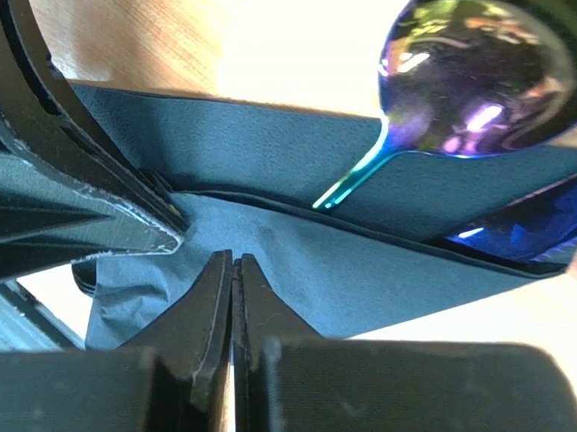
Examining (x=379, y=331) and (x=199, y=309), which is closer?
(x=199, y=309)

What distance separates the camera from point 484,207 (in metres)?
0.130

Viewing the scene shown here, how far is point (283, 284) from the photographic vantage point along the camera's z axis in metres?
0.177

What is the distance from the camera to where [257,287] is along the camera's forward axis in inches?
4.38

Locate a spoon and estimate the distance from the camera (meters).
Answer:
[497, 61], 0.103 meters

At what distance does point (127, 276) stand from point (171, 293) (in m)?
0.024

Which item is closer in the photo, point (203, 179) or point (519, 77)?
point (519, 77)

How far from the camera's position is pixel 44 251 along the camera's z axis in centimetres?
15.6

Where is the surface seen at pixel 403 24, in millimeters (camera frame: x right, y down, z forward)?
(25, -42, 108)

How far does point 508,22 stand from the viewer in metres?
0.099

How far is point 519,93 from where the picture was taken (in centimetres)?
10.5

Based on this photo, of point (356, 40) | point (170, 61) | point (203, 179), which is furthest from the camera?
point (203, 179)

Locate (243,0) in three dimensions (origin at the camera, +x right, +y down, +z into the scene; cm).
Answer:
(-1.2, -5.6, 12.5)

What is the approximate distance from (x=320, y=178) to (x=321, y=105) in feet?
0.076

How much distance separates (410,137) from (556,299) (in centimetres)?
6.2

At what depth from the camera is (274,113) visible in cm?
14.0

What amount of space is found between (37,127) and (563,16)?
4.46 inches

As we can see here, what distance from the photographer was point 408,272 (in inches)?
5.79
